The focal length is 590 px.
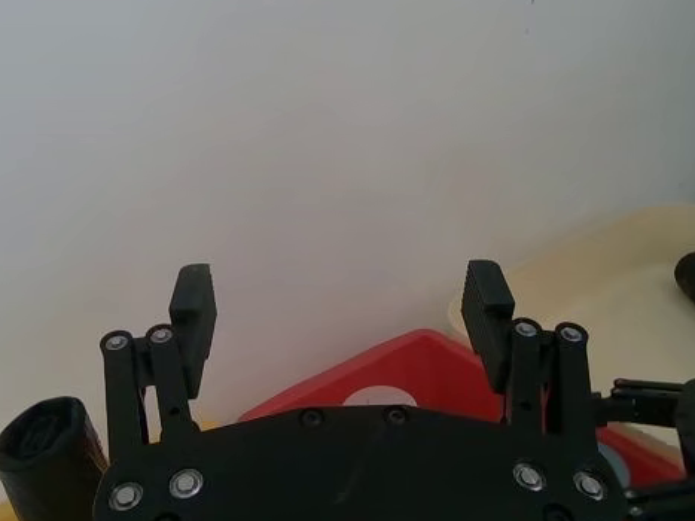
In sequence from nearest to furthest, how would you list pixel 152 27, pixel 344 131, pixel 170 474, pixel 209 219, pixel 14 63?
pixel 170 474, pixel 14 63, pixel 152 27, pixel 209 219, pixel 344 131

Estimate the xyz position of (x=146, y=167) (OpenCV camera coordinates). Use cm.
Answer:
(-13.2, -6.1, 37.7)

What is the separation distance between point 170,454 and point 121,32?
0.304 meters

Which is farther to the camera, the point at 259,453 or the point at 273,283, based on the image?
the point at 273,283

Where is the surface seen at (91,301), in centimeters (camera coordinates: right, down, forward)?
(-17.0, 2.7, 38.2)

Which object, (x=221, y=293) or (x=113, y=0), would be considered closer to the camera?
(x=113, y=0)

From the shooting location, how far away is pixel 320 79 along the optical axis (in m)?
0.433

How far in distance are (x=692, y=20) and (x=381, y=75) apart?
45.1cm

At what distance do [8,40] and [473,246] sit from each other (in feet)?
1.458

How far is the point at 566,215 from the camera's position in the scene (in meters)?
0.671

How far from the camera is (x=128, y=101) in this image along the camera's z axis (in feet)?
1.170

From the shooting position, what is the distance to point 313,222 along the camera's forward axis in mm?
473

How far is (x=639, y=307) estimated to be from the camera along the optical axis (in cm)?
66.9

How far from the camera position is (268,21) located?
0.393 metres

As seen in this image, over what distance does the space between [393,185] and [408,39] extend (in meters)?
0.122

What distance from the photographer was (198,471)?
11.2 centimetres

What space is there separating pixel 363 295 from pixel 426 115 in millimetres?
168

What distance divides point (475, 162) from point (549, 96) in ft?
0.362

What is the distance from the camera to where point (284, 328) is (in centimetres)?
48.4

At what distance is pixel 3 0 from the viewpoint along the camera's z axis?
0.301m

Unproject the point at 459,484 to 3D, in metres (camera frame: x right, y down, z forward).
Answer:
(0.021, 0.041, 0.111)

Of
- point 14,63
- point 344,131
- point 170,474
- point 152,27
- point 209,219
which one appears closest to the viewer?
point 170,474

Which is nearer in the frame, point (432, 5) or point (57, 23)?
point (57, 23)
